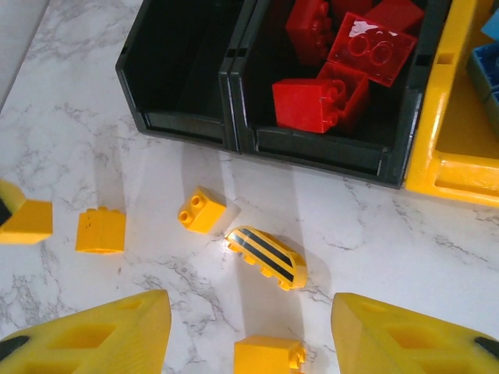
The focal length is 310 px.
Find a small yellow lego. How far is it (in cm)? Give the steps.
Pixel: (101, 226)
Endpoints: (78, 228), (124, 232)
Size in the image = √((124 − 78)² + (232 − 228)²) = 46 px
True size ≈ 4.4 cm
Distance from the camera = focal length × true size / size in the image = 310 × 4.4 / 46 = 29.7 cm
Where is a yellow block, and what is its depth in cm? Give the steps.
Pixel: (263, 354)
Endpoints: (235, 354), (305, 354)
Size in the image = 305 − 235 = 70 px
True size ≈ 4.8 cm
Distance from the camera = focal length × true size / size in the image = 310 × 4.8 / 70 = 21.3 cm
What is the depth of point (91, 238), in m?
0.29
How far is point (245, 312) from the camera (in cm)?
24.4
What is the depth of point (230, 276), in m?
0.26
